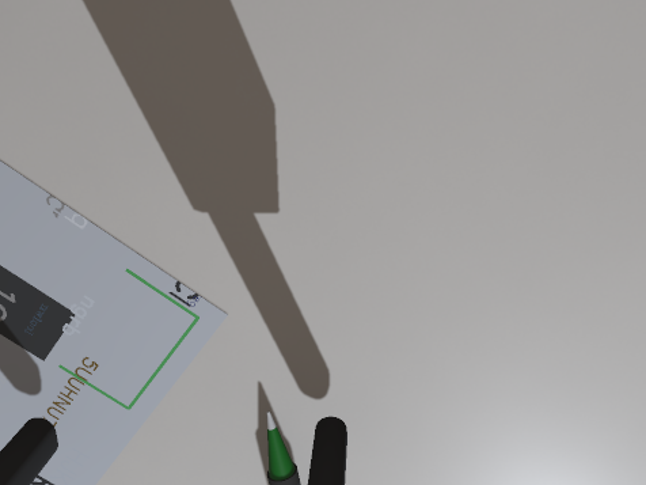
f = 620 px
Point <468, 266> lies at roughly 14.5cm from the camera.
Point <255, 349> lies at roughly 15.7cm from the camera.
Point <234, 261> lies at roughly 15.0cm from the camera.
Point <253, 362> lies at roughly 15.9cm from the camera.
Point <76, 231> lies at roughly 15.0cm from the camera.
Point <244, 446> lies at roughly 16.7cm from the camera.
